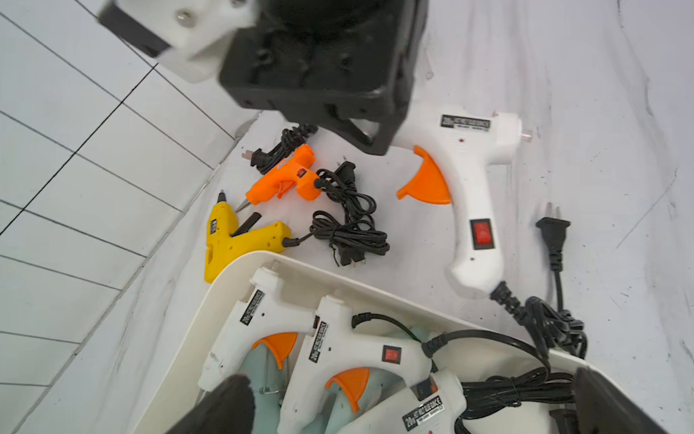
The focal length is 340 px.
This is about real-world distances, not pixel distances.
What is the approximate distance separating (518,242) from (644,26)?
28.1 centimetres

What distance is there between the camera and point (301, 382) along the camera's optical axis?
27.5cm

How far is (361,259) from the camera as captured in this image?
0.36 metres

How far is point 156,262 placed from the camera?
19.97 inches

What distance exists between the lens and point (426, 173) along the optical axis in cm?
20.3

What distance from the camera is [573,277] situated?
265 mm

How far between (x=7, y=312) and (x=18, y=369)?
0.07m

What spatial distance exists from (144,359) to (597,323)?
18.73 inches

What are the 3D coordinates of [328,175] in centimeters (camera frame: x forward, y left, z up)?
(40.0, 1.8, 4.7)

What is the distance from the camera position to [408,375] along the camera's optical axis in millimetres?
240

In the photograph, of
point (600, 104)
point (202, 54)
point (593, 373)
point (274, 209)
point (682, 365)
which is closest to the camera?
point (593, 373)

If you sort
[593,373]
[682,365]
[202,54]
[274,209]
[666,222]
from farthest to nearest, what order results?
[274,209], [666,222], [682,365], [202,54], [593,373]

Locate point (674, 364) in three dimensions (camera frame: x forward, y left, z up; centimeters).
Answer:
(21.4, -23.6, -10.1)

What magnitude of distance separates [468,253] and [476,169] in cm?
4.9

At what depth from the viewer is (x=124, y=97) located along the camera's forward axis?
1.562 feet

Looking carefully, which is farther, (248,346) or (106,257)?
(106,257)

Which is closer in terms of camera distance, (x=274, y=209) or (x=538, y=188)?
(x=538, y=188)

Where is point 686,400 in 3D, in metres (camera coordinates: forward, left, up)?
(0.205, -0.234, -0.120)

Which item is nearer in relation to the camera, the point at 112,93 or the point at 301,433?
the point at 301,433

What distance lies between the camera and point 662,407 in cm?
21.0

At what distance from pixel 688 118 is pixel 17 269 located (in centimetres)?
73.1

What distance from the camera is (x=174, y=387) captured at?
32.5 cm

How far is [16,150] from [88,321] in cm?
22.0
